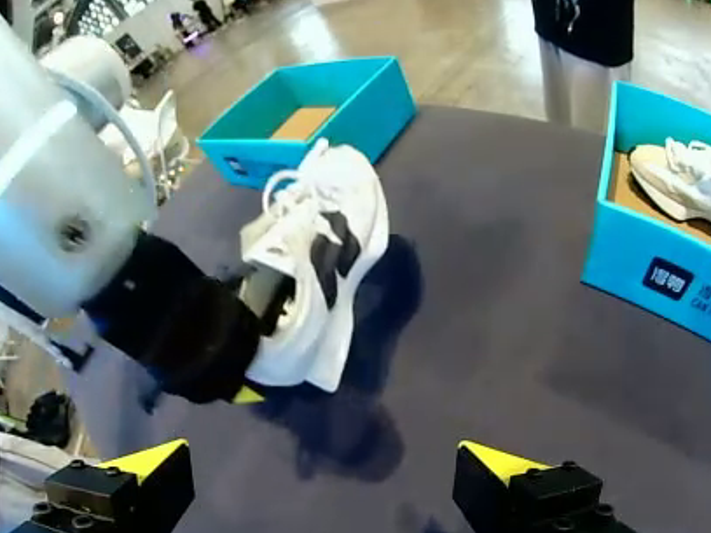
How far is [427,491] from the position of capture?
333 millimetres

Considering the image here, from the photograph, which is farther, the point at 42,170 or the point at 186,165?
the point at 186,165

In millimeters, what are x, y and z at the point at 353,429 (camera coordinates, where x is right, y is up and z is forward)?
(0, -191, 405)

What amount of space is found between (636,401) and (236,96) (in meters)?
4.14

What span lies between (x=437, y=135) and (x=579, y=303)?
419mm

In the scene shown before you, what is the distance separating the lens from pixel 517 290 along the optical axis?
43.6cm

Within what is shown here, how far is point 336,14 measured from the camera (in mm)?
4437

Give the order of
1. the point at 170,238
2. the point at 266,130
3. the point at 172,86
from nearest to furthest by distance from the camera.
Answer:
the point at 170,238
the point at 266,130
the point at 172,86

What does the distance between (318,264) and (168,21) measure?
829.7cm

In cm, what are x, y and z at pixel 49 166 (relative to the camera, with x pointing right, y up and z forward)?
(-12.7, 4.8, 11.2)

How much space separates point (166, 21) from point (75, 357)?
792.9 centimetres

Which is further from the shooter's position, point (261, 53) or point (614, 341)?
point (261, 53)

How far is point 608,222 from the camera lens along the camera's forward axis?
31.3cm

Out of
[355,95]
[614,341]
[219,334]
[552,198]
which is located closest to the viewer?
[219,334]

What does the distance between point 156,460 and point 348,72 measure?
0.81 meters

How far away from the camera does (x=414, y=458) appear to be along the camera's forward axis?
0.36 m

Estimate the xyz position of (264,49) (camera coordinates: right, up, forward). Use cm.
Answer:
(-118.1, 308.7, 441.6)

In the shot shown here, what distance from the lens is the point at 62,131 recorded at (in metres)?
0.12

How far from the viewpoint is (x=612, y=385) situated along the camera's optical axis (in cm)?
32.5

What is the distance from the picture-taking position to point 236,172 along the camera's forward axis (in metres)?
0.76

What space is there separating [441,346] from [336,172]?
237 millimetres

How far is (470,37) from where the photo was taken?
271.4 centimetres

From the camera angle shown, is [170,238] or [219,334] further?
[170,238]
